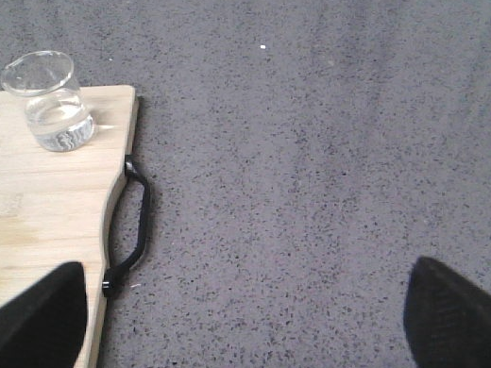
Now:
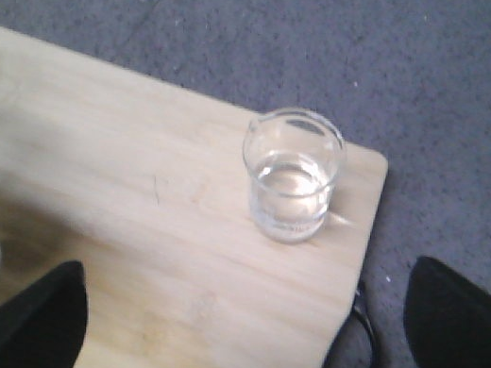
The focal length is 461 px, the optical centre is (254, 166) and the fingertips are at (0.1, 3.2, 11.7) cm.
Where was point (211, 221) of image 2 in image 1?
[10, 157]
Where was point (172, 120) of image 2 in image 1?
out of view
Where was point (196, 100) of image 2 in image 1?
out of view
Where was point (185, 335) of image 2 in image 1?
[4, 221]
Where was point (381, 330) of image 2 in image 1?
[152, 180]
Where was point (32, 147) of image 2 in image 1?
out of view
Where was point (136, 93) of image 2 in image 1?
out of view
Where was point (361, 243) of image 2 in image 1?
[122, 134]
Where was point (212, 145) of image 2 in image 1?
[0, 117]
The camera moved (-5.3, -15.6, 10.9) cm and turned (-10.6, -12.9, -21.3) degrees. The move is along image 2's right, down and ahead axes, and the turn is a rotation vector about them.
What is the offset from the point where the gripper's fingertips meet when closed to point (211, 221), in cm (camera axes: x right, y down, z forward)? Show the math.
In image 1: (10, 157)
Lens distortion: small
Without the rotation = (10, 157) rotated by (10.6, 12.9, 21.3) degrees = (156, 10)
Shift in y = 10 − 221 = -211 px
Pixels from centre = 10 − 166 = -156 px
Depth = (focal length × move down − pixels from centre × move ahead) ÷ shift = (461 × (-15.6) − (-156) × 10.9) ÷ (-211) = (-7191.6 − (-1700.4)) ÷ (-211) = -5491.2 ÷ (-211) = 26.0 cm
Right of the camera = (x − centre x) × depth ÷ focal length = (211 − 254) × 26.0 ÷ 461 = -2.4 cm
Down from the camera = (y − centre y) × depth ÷ focal length = (221 − 166) × 26.0 ÷ 461 = 3.1 cm
Offset = (right, down, depth) − fingertips = (-2.4, 3.1, 26.0) − (0.1, 3.2, 11.7) = (-2.5, -0.1, 14.3) cm
Between the fingers? no
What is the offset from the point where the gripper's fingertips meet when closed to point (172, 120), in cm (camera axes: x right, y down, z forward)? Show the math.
In image 1: out of view, so can't triangulate
Depth by eye ≈ 29.9 cm
Right of the camera = (x − centre x) × depth ÷ focal length = (172 − 254) × 29.9 ÷ 461 = -5.3 cm
Down from the camera = (y − centre y) × depth ÷ focal length = (120 − 166) × 29.9 ÷ 461 = -3.0 cm
Offset = (right, down, depth) − fingertips = (-5.3, -3.0, 29.9) − (0.1, 3.2, 11.7) = (-5.4, -6.2, 18.2) cm
Between the fingers? no
